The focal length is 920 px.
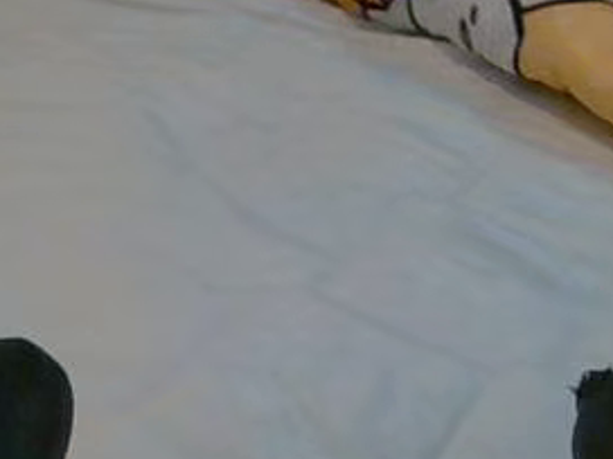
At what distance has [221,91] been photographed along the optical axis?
0.591 m

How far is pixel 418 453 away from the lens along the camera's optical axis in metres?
0.365

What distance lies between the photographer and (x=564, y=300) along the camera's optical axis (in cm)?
43.0

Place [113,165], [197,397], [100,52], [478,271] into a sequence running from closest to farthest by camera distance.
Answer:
[197,397] < [478,271] < [113,165] < [100,52]

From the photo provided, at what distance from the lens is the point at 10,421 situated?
0.082 m

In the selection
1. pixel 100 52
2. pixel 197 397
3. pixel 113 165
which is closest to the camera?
pixel 197 397

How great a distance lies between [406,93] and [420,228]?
14.1 centimetres

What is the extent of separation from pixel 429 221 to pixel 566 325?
92 mm

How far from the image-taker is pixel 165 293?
426 millimetres

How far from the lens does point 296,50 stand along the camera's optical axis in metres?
0.636

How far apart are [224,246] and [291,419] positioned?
0.380 ft

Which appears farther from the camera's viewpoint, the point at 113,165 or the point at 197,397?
the point at 113,165

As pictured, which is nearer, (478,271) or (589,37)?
(478,271)

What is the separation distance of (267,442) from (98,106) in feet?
0.947

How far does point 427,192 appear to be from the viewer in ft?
1.626

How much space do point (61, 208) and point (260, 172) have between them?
0.109 m

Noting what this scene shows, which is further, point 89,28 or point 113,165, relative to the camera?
point 89,28

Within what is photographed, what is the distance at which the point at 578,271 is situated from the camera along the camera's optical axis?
44.5 cm

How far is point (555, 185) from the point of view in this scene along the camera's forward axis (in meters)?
0.499

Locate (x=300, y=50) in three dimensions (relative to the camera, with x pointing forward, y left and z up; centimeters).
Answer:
(63.6, 0.5, 11.7)

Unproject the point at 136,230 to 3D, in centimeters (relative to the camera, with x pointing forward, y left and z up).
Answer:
(46.6, 8.7, -0.2)

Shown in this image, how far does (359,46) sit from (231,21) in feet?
0.330

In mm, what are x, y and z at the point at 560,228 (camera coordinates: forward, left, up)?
(470, -125, -1)
